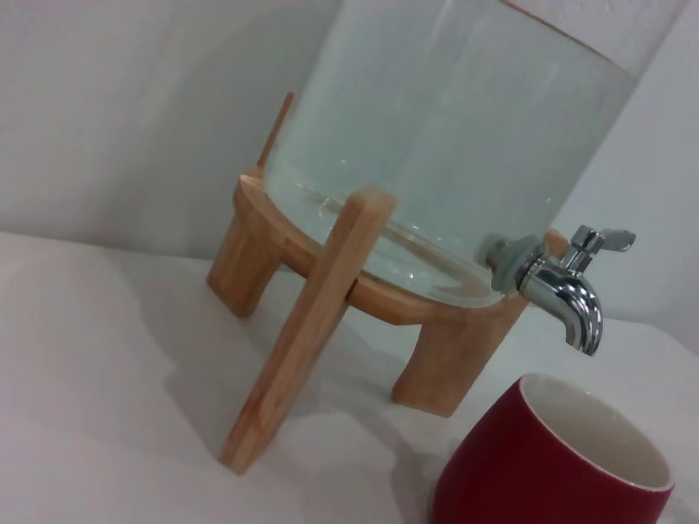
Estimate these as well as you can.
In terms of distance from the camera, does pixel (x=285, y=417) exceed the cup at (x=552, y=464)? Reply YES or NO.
YES
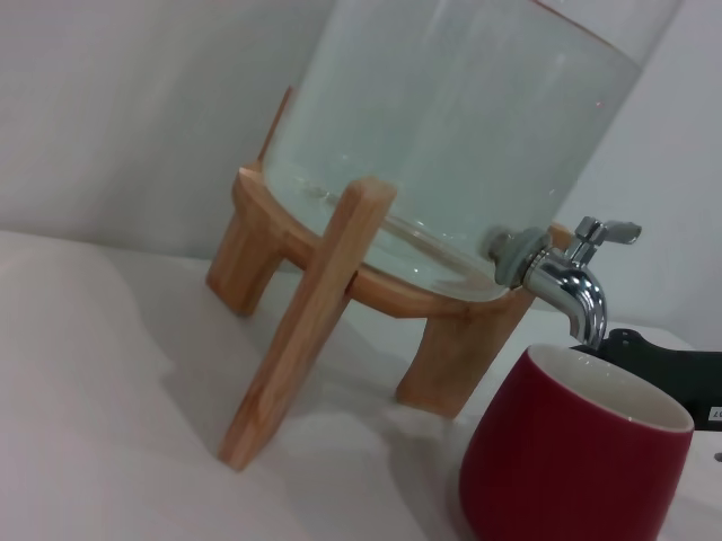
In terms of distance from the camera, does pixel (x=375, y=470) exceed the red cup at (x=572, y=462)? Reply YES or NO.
YES
